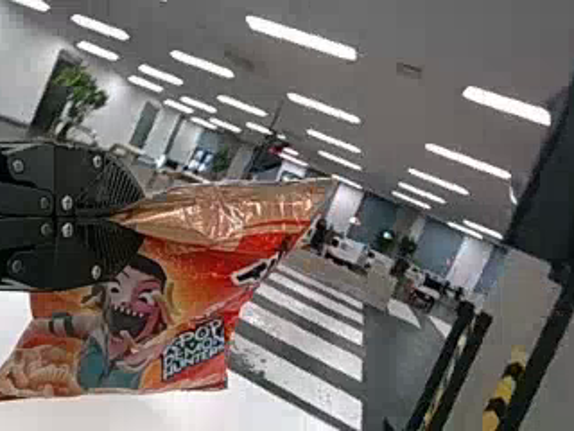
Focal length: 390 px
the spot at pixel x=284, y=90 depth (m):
6.62
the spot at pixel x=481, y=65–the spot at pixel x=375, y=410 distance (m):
2.85
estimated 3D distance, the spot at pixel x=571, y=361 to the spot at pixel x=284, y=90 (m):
5.69
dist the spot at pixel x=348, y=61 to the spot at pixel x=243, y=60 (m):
2.12
